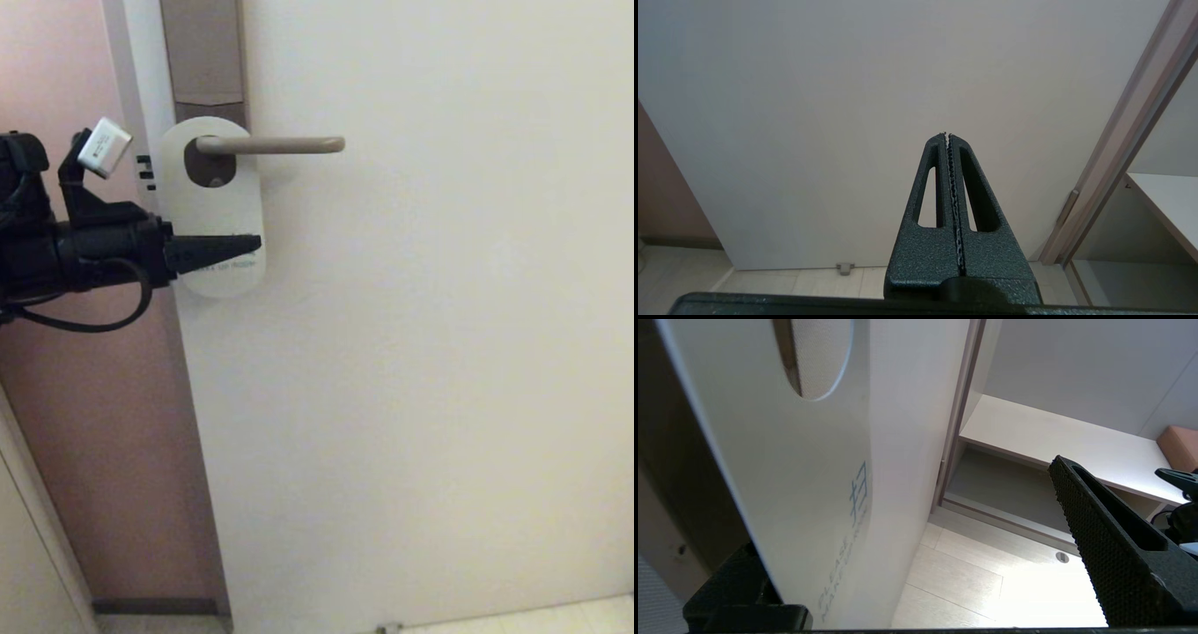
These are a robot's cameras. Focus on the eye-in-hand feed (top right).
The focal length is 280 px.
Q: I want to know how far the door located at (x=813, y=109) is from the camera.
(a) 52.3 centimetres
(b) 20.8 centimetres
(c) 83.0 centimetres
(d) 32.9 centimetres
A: a
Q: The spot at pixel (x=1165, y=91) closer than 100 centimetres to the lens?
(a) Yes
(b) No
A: a
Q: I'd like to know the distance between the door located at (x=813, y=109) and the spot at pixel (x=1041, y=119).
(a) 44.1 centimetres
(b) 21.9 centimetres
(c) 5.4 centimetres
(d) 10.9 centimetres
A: a
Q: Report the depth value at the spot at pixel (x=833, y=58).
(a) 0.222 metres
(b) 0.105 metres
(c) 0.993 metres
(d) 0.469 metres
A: d
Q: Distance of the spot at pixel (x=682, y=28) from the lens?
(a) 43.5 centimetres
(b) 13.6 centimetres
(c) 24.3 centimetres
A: a
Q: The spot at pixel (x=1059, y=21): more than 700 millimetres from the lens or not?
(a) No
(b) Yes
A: a
